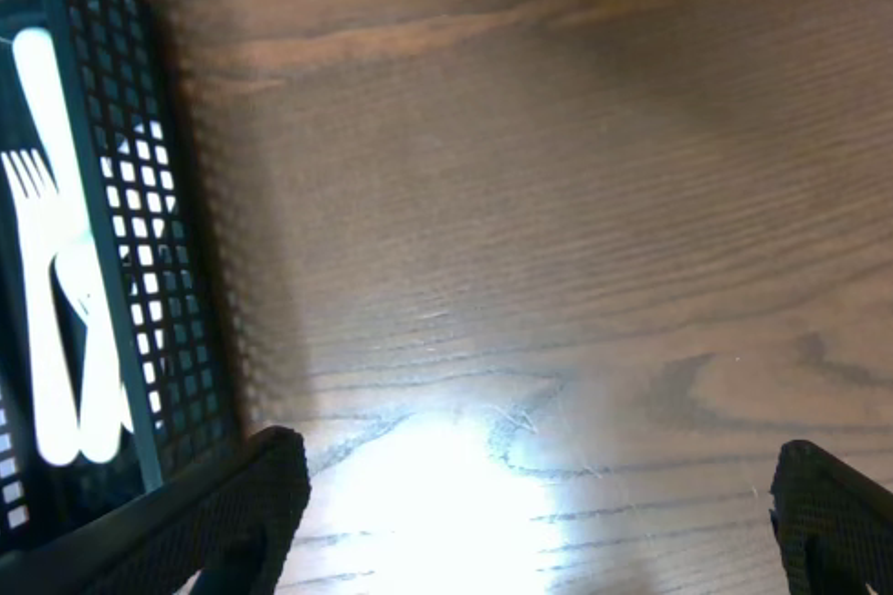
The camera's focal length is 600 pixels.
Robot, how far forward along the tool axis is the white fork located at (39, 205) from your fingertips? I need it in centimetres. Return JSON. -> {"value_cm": 20.4}
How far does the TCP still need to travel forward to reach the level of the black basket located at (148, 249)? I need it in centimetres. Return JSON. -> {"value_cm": 16.1}
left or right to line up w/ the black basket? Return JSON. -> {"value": "left"}
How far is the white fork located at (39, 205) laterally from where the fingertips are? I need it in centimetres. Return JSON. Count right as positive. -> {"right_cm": -24.9}
